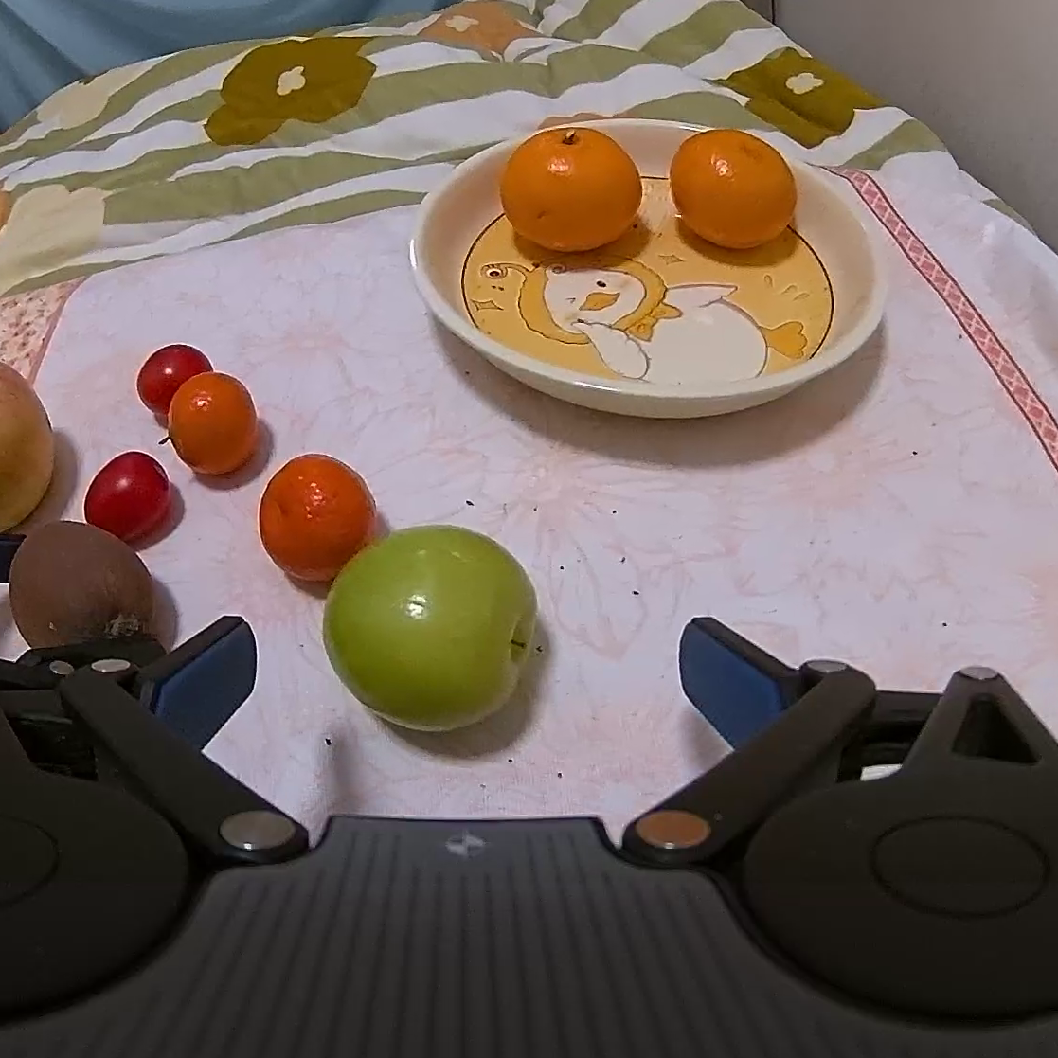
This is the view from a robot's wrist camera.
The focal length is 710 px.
Q: If a tape measure were stretched from the green apple to the kiwi, which way would it unroll in the image, left or right?
1: left 2: right
A: 1
Q: A crop window starts centred on the image; to move it farther from the kiwi, should it slide right or left?
1: left 2: right
A: 2
